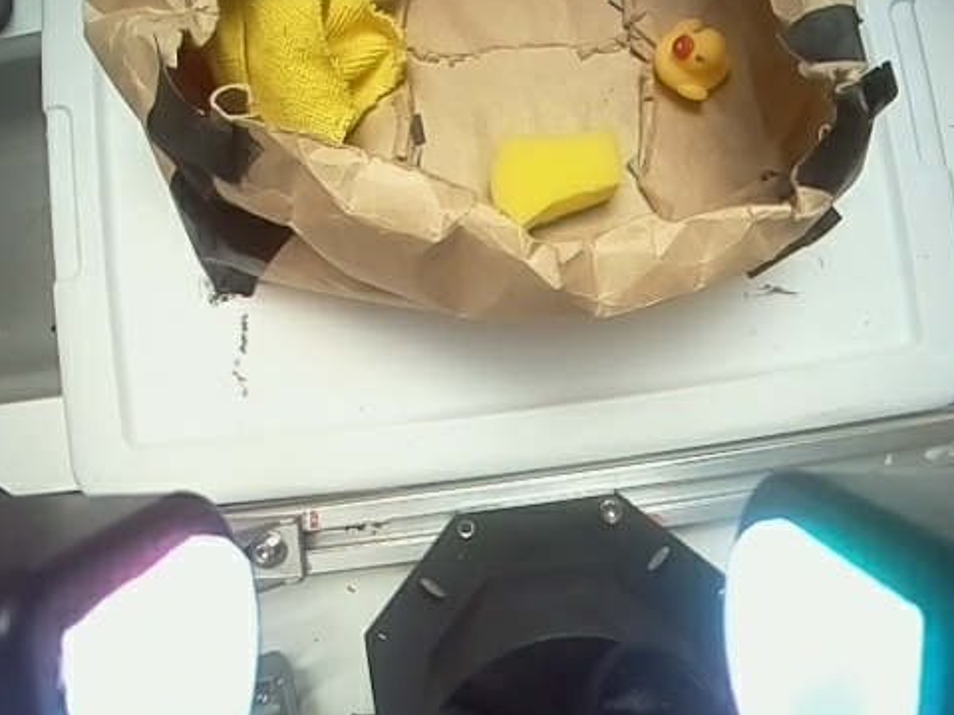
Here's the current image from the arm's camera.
the sponge located at (557, 177) depth value (centimetres) = 26.6
the sponge located at (557, 177) width (real) (centimetres) = 3.5
the sponge located at (557, 177) size along longest axis (centimetres) = 5.4
